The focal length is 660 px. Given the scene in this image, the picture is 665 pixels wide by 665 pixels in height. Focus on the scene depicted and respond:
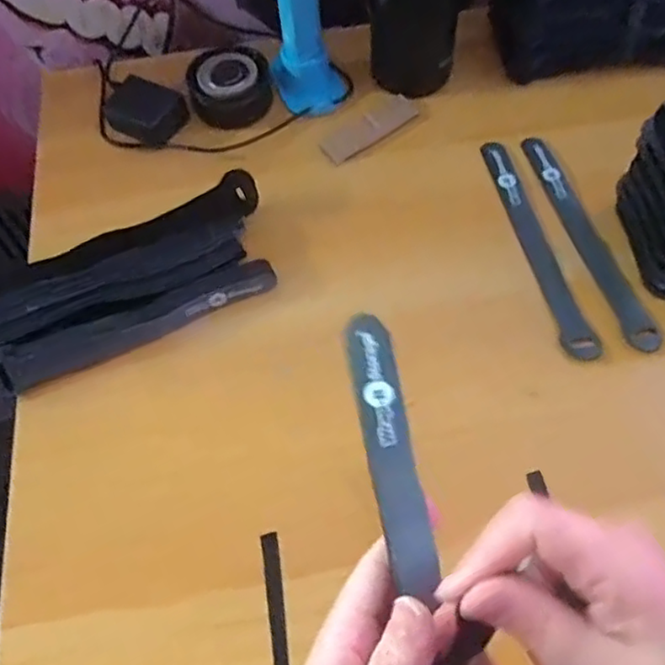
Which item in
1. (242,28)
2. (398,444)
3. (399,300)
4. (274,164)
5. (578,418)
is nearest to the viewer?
(398,444)

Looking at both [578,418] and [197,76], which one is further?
[197,76]

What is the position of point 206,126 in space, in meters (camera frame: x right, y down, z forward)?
(-0.111, -0.182, 0.578)

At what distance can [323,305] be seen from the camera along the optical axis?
46.9cm

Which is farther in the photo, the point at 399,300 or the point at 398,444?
the point at 399,300

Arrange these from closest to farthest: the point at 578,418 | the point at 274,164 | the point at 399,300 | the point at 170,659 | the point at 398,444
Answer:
the point at 398,444
the point at 170,659
the point at 578,418
the point at 399,300
the point at 274,164

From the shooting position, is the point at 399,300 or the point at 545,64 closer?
the point at 399,300

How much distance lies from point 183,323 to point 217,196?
0.103m

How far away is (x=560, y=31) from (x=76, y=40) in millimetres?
462

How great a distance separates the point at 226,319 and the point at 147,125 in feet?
0.725

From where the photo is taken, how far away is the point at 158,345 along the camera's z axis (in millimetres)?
457

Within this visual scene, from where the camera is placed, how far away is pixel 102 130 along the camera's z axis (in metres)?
0.583

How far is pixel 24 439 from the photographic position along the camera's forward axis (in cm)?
42.4

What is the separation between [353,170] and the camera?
537 millimetres

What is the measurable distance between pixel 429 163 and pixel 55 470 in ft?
1.186

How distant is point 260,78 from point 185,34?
0.130 meters

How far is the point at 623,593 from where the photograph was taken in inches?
8.36

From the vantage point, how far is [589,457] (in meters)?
0.426

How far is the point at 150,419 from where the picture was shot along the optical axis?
0.438m

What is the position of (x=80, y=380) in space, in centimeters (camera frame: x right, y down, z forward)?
(-17.0, 3.2, 44.3)

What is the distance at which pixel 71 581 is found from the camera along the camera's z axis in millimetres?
391

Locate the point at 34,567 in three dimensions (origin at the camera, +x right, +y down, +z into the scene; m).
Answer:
(-0.177, 0.140, 0.390)

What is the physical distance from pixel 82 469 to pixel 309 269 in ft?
0.677
